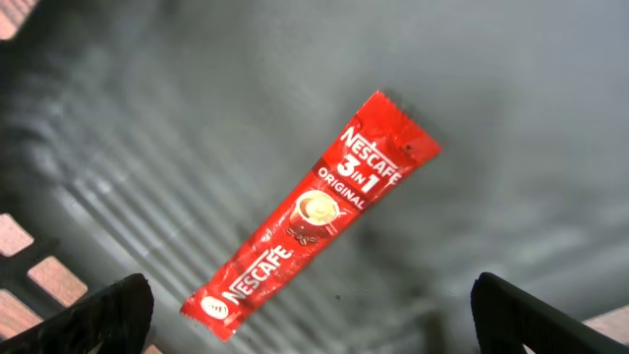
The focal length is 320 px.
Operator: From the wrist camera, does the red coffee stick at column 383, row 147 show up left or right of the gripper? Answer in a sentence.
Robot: To center on the red coffee stick at column 383, row 147, the arm must translate right.
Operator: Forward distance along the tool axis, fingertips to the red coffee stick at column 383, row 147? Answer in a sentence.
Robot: Looking down the gripper's axis, the fingertips are behind the red coffee stick at column 383, row 147 by 2.0 inches.
